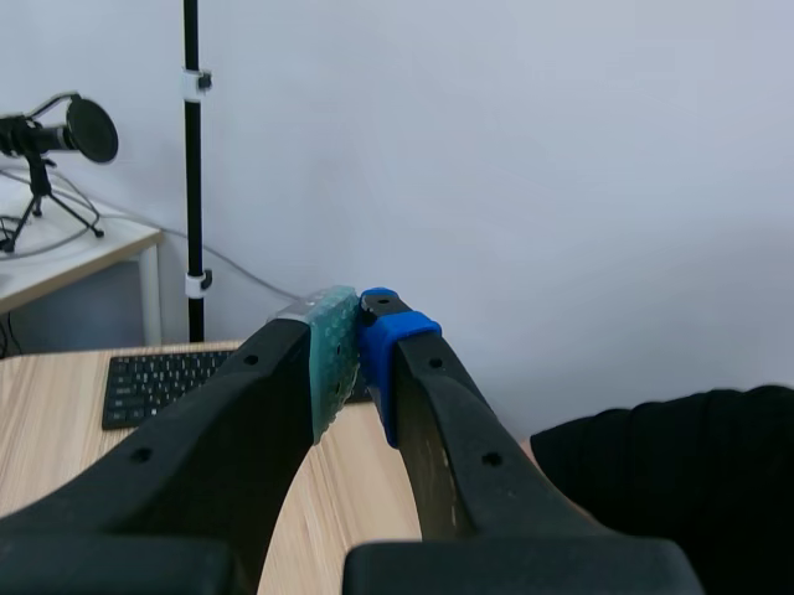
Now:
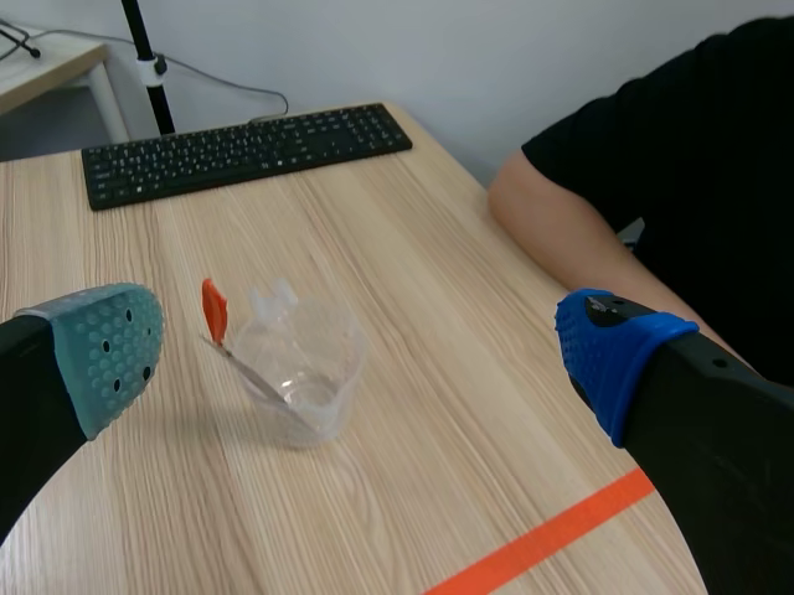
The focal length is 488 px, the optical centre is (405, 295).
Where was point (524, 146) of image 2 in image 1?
[533, 438]
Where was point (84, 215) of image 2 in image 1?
[93, 433]
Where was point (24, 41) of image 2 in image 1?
[93, 223]
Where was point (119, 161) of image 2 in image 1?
[143, 376]
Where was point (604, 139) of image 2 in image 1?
[613, 461]
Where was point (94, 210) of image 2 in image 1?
[105, 429]
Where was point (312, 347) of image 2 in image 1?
out of view
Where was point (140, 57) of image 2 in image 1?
[190, 272]
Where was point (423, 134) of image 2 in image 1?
hidden
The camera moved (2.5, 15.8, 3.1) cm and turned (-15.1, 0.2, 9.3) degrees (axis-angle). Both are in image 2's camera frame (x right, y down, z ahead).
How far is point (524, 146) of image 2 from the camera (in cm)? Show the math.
In image 1: (533, 438)
Lens distortion: small
With the camera's turn undone = (533, 438) rotated by (15.1, -0.2, -9.3) degrees = (537, 285)
Shift in y = 285 − 146 = 139 px
Pixels from centre = 285 − 295 = -10 px
Depth = (focal length × move down − pixels from centre × move ahead) / shift = (488 × 15.8 − (-10) × 3.1) / 139 = (7710.4 − (-31)) / 139 = 7741.4 / 139 = 55.7 cm
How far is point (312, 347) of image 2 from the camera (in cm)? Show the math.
In image 1: out of view, so can't triangulate
Estimated depth ≈ 40.2 cm
